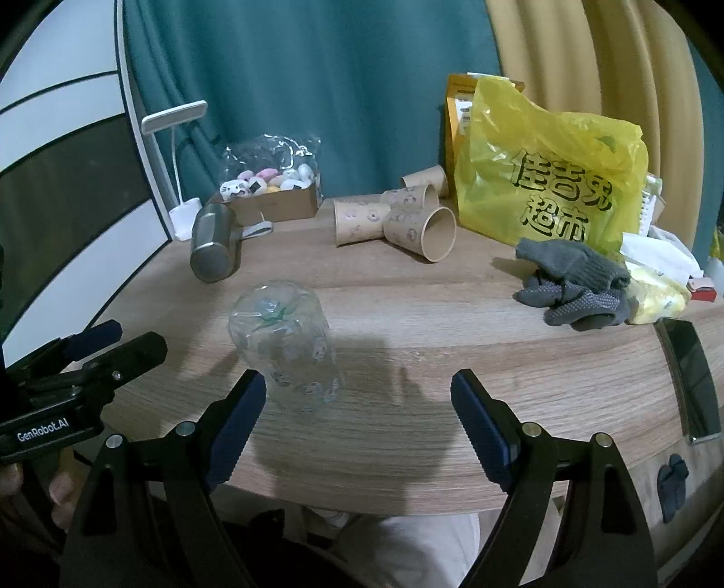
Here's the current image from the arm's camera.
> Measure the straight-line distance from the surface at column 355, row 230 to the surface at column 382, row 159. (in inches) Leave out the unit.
10.5
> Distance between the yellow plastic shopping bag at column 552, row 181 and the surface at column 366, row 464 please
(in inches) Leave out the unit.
16.0
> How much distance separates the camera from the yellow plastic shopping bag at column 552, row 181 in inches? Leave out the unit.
11.7
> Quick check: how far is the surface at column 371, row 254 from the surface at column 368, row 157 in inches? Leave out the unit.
12.0
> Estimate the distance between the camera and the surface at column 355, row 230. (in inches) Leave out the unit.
15.4
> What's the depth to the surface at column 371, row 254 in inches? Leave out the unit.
15.4
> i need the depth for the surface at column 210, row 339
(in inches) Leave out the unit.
11.6
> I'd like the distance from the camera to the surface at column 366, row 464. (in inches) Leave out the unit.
6.8
